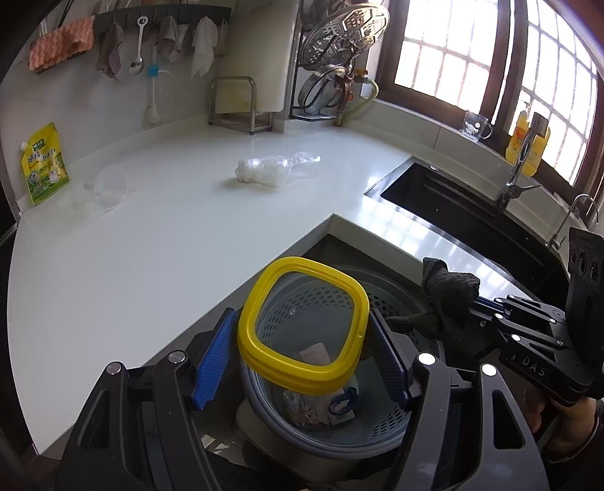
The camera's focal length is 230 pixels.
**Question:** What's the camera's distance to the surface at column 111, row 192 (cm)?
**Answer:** roughly 30.6 centimeters

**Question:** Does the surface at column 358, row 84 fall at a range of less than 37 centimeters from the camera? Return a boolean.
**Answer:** false

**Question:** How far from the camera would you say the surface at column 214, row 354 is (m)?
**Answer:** roughly 0.081 meters

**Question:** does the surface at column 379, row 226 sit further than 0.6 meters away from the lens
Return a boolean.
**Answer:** false

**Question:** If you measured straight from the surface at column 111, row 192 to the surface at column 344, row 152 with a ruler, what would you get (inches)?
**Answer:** roughly 21.2 inches

